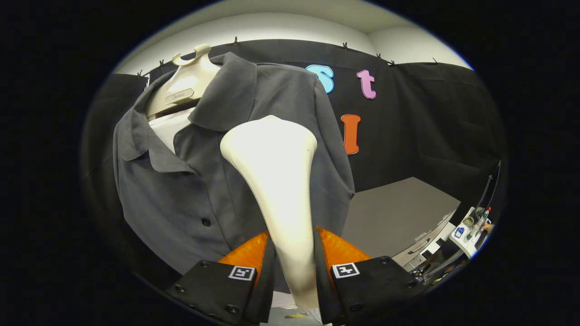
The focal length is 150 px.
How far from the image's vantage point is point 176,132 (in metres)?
0.152

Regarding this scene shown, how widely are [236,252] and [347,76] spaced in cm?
125.8

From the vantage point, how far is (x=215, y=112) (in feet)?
0.500

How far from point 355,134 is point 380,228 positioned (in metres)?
0.889

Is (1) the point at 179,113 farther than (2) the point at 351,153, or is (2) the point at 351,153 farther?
(2) the point at 351,153

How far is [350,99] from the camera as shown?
0.929m

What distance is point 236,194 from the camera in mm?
195

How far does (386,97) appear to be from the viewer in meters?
1.013

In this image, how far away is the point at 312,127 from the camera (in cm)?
21.5

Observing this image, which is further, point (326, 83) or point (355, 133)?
point (355, 133)

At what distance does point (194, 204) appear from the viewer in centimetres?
17.5

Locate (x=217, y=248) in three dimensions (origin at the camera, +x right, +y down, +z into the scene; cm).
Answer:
(-13.4, 16.2, 19.9)

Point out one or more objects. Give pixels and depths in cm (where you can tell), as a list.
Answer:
- cream hanger stand (186,86)
- cream garment steamer (276,176): 12.0 cm
- dark grey button-up shirt (190,180): 16.6 cm

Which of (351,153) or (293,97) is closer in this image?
(293,97)

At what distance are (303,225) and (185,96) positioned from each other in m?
0.253

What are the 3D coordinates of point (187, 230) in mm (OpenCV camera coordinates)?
(-175, 118, 178)

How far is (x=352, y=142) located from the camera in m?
1.044

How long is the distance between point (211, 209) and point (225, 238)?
6.6cm
